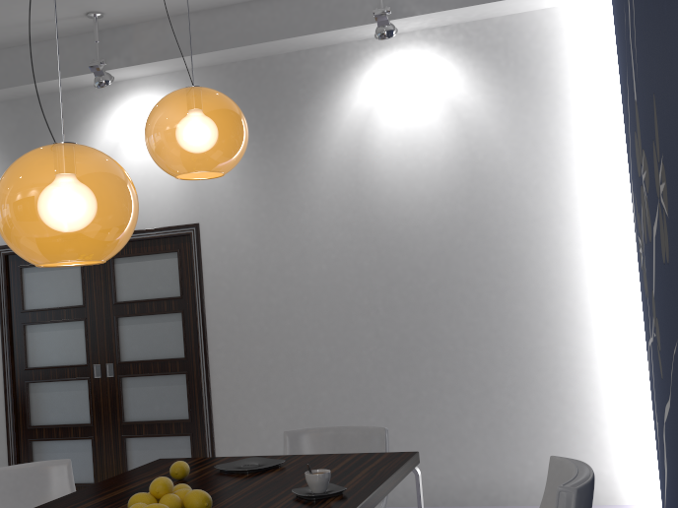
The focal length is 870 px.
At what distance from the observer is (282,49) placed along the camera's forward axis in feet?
20.1

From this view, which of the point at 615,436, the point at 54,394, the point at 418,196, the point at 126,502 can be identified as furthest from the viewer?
the point at 54,394

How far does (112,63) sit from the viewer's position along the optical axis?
6.27 m

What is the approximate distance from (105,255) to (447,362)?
392 cm

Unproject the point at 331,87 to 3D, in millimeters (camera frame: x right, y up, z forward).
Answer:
(-52, 1167, 6112)

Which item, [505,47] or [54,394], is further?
[54,394]

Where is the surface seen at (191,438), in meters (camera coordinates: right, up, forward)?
(-1.07, -1.34, 6.33)

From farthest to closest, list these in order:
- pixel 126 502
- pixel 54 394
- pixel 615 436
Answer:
1. pixel 54 394
2. pixel 615 436
3. pixel 126 502

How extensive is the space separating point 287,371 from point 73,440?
1.84 m

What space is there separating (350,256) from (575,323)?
1.55 meters

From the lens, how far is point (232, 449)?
6.22 m

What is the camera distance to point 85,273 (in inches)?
261

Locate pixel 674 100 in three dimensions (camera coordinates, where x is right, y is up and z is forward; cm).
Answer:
(90, 41, 237)

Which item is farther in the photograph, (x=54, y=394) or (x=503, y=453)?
(x=54, y=394)

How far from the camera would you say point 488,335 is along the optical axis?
18.8 feet

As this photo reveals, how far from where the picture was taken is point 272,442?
20.1 feet

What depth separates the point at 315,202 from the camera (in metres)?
6.11

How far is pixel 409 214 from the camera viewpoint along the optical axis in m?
5.92

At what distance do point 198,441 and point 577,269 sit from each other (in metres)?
2.93

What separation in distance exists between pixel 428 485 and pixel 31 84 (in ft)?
13.4

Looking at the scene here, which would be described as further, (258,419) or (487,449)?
(258,419)

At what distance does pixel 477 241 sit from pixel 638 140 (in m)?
1.83

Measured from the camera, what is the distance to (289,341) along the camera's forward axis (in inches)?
241
